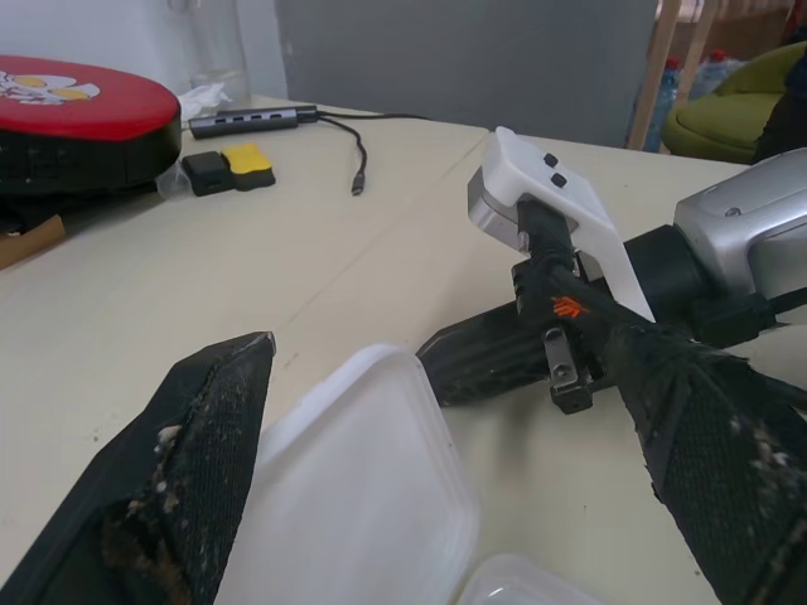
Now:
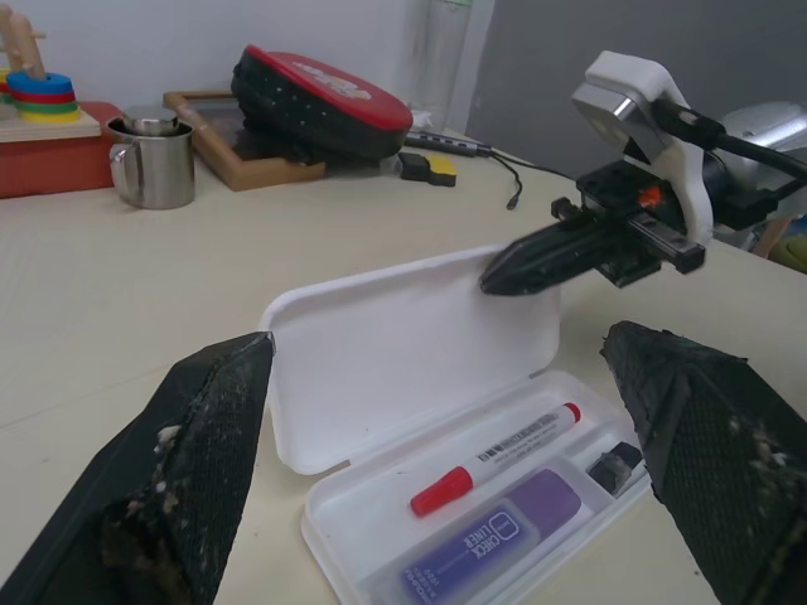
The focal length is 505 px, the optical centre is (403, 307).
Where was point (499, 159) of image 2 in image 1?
[331, 119]
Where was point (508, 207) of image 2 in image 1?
[354, 191]
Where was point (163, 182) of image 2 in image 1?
out of view
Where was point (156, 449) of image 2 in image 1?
on the gripper
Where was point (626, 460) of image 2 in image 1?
out of view
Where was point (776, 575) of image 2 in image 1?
on the gripper
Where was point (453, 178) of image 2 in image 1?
[268, 173]
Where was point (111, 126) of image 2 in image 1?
out of view
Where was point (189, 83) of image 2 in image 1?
out of view
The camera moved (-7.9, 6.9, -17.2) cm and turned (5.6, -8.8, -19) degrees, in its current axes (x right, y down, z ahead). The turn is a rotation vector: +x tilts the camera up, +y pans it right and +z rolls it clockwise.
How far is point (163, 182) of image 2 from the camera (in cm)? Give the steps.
Same point in image 1: out of view, so can't triangulate
Estimated depth ≈ 46.2 cm
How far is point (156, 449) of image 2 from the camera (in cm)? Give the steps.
Same point in image 1: it moves with the camera, so can't triangulate
Estimated depth ≈ 6.1 cm
